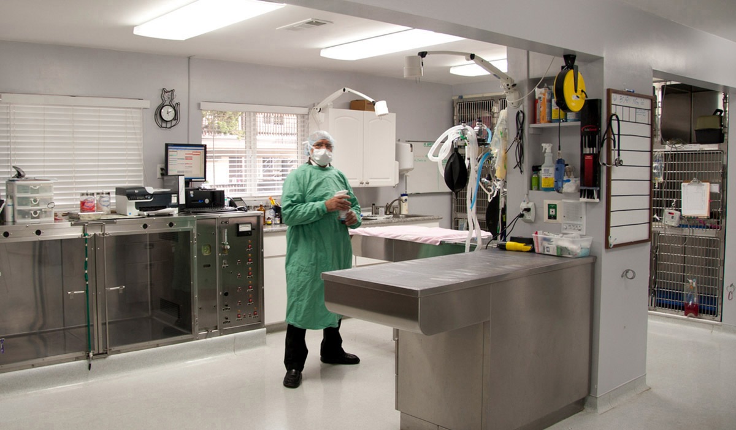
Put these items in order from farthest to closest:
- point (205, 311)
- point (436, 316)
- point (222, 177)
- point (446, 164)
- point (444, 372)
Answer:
1. point (222, 177)
2. point (205, 311)
3. point (446, 164)
4. point (444, 372)
5. point (436, 316)

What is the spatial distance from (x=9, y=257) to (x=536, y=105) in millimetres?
3768

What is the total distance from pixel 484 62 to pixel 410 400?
77.7 inches

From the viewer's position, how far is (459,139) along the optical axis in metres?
3.61

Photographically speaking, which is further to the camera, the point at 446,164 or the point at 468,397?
the point at 446,164

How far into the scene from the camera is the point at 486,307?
9.15 ft

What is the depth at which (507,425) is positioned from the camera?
9.70ft

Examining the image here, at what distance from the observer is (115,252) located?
4.58m

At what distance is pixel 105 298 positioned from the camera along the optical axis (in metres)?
4.35

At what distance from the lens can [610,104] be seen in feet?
11.1

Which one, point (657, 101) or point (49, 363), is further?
point (657, 101)

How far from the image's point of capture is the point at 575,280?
336 cm

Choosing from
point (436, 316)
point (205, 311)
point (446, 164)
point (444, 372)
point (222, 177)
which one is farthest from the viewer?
point (222, 177)

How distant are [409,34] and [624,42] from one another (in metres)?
1.57

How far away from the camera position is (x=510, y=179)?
3779 millimetres

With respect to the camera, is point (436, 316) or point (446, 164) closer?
point (436, 316)

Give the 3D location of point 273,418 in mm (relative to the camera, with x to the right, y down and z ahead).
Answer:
(-559, 1208, 3494)

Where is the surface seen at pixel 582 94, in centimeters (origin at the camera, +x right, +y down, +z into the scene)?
(119, -67, 326)

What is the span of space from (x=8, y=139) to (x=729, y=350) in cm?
597

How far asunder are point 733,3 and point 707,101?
191 centimetres

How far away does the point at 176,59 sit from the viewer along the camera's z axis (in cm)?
529

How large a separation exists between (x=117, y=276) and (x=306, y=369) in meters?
1.67

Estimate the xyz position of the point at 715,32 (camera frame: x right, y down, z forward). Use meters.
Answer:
(2.59, -1.36, 4.39)
